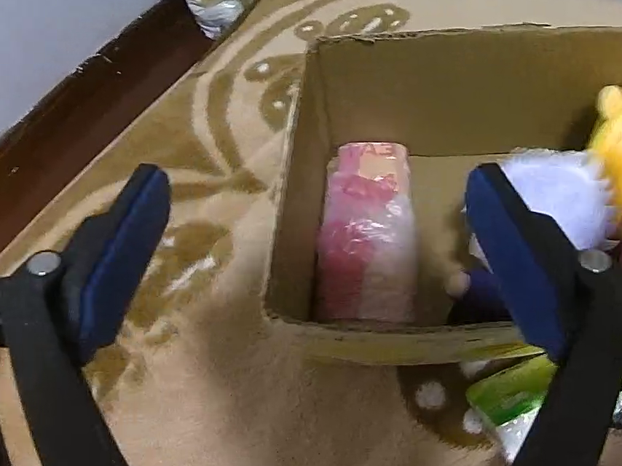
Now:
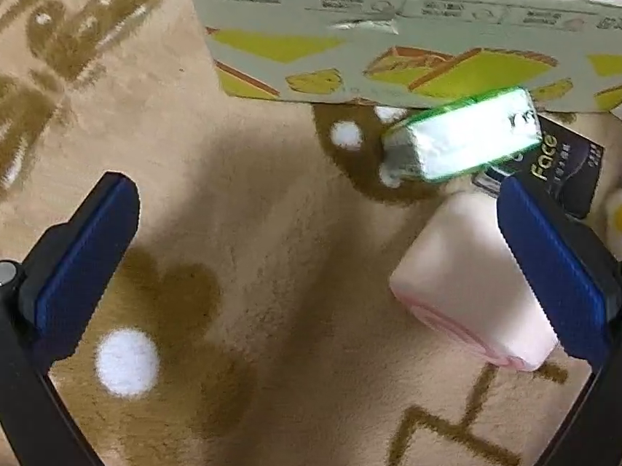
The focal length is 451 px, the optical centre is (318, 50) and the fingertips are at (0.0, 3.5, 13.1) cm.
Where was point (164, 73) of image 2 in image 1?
[241, 338]
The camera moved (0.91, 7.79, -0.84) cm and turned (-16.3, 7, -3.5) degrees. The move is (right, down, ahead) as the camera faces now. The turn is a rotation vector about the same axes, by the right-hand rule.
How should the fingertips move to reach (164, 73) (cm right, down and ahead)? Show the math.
In image 1: (241, 338)
Lens distortion: too large to triangulate
Estimated depth ≈ 24.4 cm
Right of the camera ≈ -8.7 cm
Down from the camera ≈ 1.3 cm
From the fingertips = (right, down, depth) − fingertips = (-8.7, 1.3, 24.4) − (0.0, 3.5, 13.1) = (-8.7, -2.2, 11.3) cm
If I closed now, would that point be between the fingertips? no
